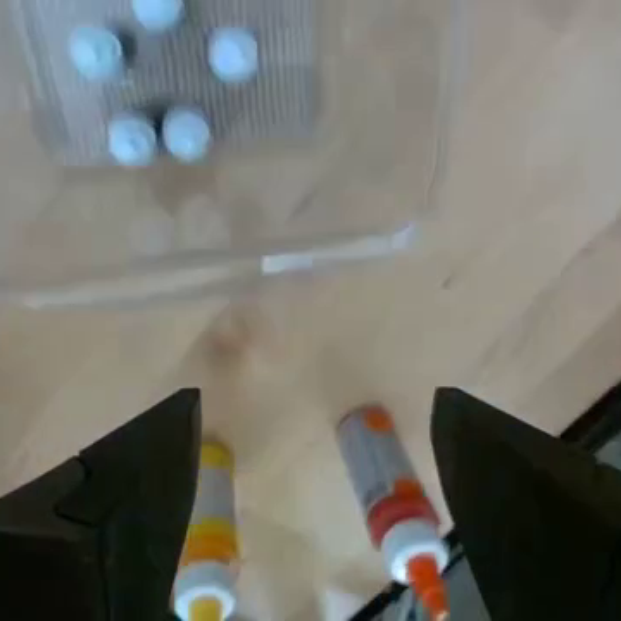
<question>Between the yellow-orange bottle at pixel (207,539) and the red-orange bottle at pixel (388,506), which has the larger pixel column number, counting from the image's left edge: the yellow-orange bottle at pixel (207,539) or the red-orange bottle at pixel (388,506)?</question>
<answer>The red-orange bottle</answer>
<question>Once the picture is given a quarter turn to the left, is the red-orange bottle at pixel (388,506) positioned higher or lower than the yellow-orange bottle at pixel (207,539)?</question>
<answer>Higher</answer>
